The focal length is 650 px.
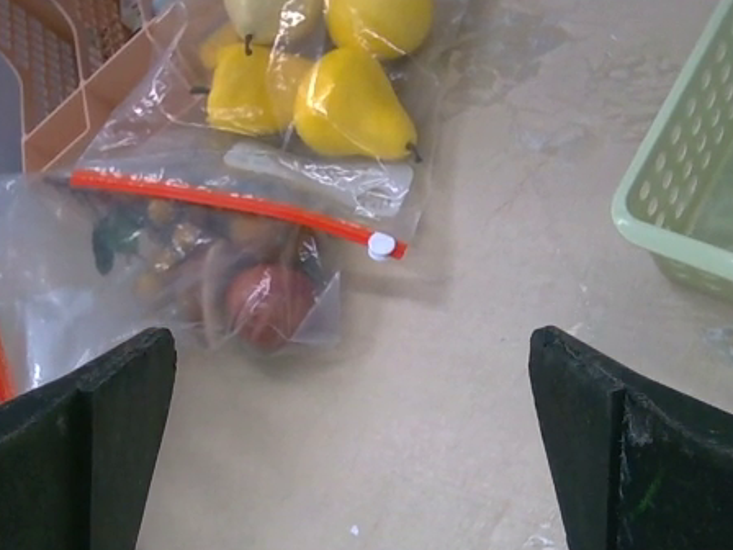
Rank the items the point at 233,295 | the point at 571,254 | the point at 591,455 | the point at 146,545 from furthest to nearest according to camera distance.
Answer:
the point at 146,545
the point at 233,295
the point at 571,254
the point at 591,455

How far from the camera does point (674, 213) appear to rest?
1.045 ft

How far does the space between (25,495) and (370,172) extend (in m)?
0.37

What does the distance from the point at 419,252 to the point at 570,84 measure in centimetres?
14.4

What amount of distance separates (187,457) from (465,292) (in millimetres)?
234

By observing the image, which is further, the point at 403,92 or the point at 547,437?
the point at 403,92

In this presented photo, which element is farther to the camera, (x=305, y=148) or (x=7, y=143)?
(x=7, y=143)

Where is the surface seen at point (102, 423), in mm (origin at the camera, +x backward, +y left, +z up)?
(-106, 44, -25)

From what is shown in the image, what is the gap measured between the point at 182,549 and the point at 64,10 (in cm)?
51.7

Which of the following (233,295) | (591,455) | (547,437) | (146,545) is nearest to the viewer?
(591,455)

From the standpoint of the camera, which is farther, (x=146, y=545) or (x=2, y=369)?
(x=146, y=545)

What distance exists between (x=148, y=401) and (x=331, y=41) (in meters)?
0.37

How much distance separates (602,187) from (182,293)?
0.27 metres

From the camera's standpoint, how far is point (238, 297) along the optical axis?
16.06 inches

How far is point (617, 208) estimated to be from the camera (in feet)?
0.90

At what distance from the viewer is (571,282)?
1.184 feet

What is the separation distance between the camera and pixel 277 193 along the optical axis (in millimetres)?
426

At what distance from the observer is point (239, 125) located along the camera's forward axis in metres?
0.47

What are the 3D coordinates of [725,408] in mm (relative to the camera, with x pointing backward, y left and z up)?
(-300, -168, -62)

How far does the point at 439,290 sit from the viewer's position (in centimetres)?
40.3

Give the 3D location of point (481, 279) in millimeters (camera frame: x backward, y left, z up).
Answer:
(-391, -70, -2)

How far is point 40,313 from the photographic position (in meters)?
0.42

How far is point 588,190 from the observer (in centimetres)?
37.6
